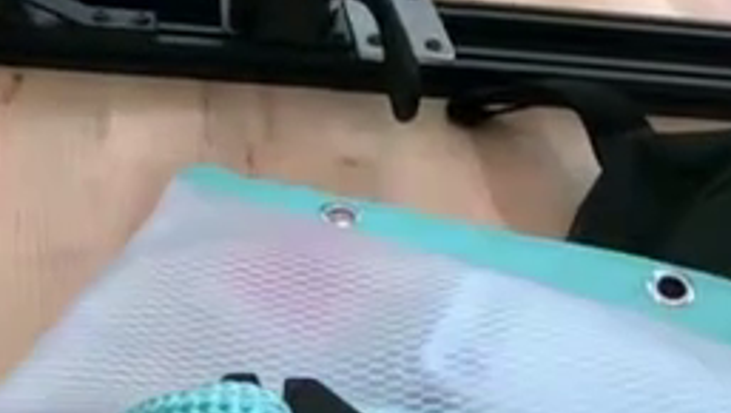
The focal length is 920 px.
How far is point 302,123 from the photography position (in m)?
0.449

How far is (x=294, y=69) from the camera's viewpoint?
0.466 m

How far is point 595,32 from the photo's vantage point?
0.541m

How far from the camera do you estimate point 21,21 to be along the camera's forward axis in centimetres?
42.6

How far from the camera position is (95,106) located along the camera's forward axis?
42.4 centimetres

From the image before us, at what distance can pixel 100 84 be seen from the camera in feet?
1.441

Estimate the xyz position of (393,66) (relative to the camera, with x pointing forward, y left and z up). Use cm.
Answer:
(43.9, -1.1, 6.3)

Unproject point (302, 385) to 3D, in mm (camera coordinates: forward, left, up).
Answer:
(103, 7, -20)

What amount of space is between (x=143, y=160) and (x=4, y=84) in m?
0.086

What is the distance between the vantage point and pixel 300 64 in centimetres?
46.5

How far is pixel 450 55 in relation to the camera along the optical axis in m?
0.477

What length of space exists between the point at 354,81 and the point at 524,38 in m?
0.109

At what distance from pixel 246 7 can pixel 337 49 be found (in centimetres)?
5.0

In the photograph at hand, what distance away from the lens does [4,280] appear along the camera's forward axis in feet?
1.085

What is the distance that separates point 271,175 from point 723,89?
0.815 ft

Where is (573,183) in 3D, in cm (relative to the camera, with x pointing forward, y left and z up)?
(45.6, -9.3, 1.0)

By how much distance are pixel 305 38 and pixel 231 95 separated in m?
0.046
